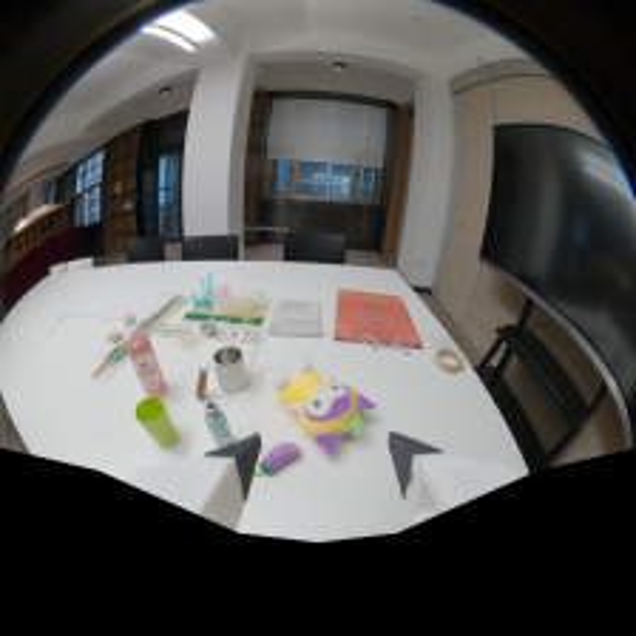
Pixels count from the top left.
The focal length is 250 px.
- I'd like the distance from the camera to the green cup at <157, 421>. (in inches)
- Maybe 14.0 in.
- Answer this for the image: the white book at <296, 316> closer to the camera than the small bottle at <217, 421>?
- No
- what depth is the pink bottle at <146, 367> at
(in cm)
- 45.2 cm, roughly.
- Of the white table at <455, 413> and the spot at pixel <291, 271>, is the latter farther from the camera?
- Yes
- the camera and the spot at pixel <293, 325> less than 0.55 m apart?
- No
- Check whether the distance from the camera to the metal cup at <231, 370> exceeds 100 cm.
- No
